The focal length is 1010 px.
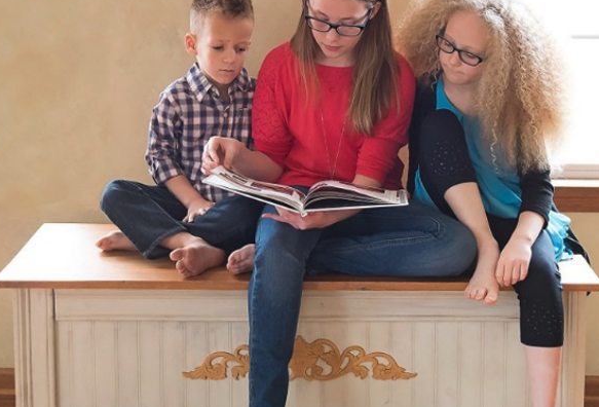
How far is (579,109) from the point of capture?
2.20 meters

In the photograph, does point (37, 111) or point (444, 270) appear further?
point (37, 111)

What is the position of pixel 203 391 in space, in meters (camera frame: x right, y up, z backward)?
(-0.20, -0.39, -2.09)

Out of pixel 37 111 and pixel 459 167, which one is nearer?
pixel 459 167

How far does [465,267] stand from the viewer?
2.02 metres

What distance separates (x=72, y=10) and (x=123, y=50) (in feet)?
0.49

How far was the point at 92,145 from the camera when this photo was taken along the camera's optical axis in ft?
8.11

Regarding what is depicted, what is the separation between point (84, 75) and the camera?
244 centimetres

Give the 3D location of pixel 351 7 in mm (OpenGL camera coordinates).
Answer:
(106, 396, -2036)

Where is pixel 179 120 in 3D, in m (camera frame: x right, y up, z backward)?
(-0.27, 0.19, -2.29)

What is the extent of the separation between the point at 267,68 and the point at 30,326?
74 centimetres

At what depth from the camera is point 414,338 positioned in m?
2.05

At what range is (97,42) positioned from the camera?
2421 mm

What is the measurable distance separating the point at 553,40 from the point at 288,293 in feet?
2.54

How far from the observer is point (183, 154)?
2299 mm

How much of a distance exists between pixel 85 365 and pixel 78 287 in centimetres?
18

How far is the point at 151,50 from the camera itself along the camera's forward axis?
2.43 m

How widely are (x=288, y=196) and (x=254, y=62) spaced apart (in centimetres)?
60

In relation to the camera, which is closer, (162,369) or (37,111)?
(162,369)

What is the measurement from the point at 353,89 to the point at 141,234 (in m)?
0.54

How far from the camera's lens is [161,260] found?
215cm
